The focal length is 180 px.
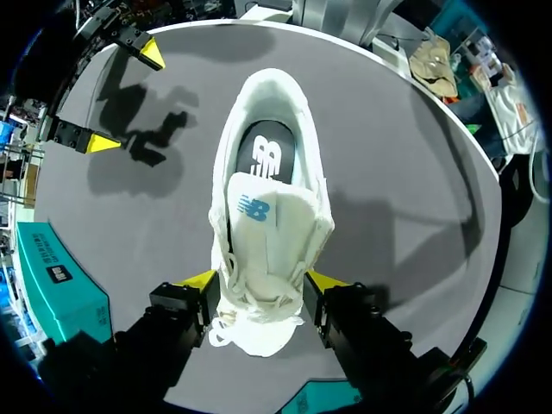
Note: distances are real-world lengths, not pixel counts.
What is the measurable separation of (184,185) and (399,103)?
38.6cm

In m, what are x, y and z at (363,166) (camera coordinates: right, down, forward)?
(0.128, -0.054, 0.223)

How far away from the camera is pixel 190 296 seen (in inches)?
2.67

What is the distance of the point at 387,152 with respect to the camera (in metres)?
0.224

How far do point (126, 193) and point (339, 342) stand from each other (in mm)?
312

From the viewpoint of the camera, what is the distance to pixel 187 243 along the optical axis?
218mm

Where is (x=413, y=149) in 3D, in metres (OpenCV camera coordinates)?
(0.241, -0.095, 0.225)

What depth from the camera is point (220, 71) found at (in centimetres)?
23.1

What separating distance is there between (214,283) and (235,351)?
20.8 cm

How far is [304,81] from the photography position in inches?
9.04

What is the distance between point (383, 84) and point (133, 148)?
452 mm

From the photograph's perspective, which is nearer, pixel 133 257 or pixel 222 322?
pixel 222 322

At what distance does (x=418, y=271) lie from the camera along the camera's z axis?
8.46 inches

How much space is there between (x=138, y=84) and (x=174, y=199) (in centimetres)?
27.4

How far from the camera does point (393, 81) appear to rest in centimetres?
23.4

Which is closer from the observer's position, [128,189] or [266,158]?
[266,158]

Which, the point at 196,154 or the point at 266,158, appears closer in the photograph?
the point at 266,158

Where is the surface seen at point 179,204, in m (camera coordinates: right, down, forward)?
(-0.118, -0.002, 0.220)

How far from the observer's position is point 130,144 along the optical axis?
224mm

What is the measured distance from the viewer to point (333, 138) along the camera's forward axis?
225 millimetres

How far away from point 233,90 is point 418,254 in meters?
0.388
